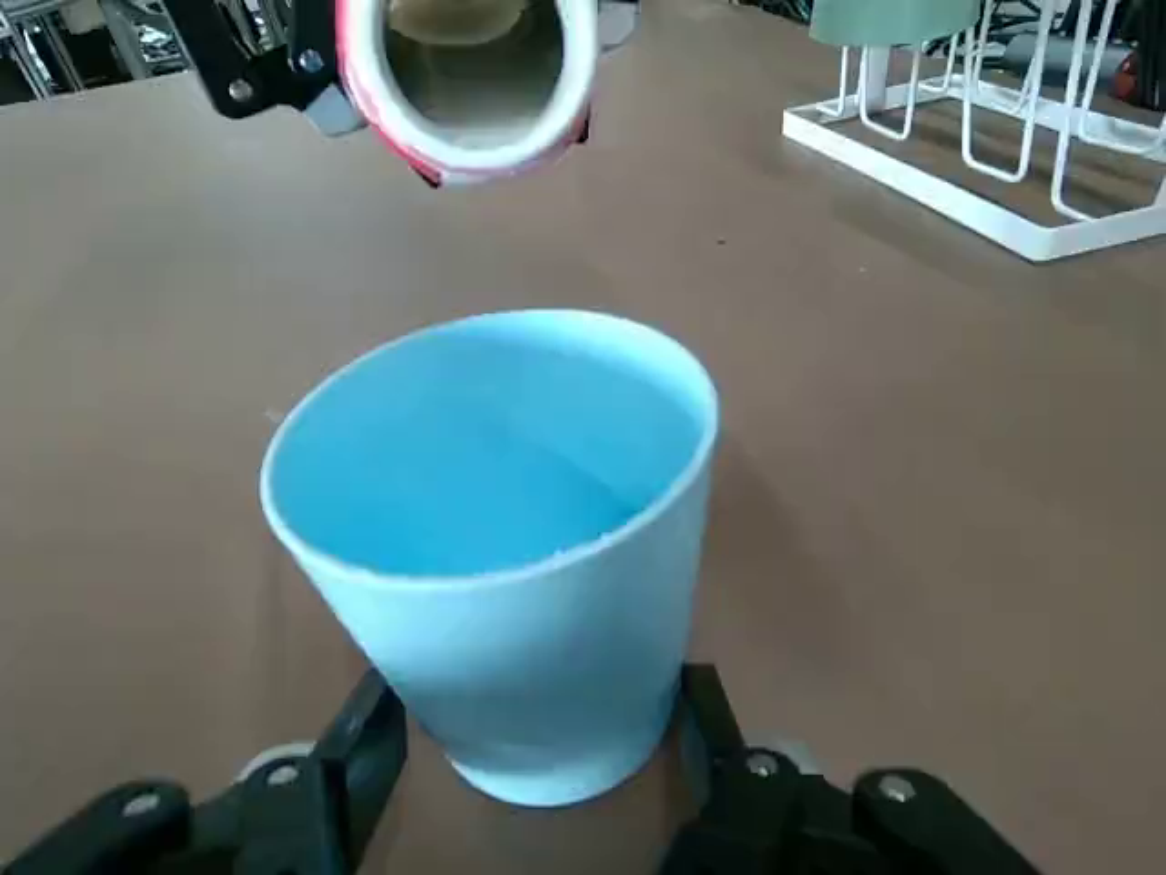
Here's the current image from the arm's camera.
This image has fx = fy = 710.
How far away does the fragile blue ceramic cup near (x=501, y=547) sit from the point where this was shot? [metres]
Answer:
0.173
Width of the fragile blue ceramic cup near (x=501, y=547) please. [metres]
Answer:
0.070
